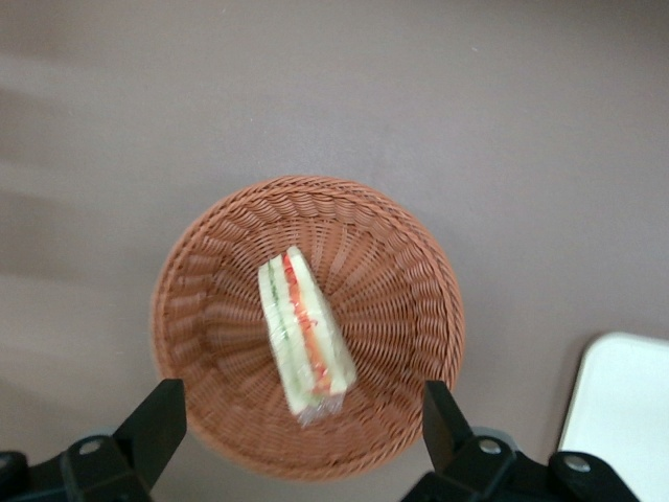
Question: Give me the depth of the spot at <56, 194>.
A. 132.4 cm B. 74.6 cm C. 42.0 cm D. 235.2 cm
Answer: C

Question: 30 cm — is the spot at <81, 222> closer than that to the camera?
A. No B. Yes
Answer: A

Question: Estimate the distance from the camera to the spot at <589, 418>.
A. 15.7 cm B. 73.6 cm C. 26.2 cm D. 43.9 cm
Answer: D

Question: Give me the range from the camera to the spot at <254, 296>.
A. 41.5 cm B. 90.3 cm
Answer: A

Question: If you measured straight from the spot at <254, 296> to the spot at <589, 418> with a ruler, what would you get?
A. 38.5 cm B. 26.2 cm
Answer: A

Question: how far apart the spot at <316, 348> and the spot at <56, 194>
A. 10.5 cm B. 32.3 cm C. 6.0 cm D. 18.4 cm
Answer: B

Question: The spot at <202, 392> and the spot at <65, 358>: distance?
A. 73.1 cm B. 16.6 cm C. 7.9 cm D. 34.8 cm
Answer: B

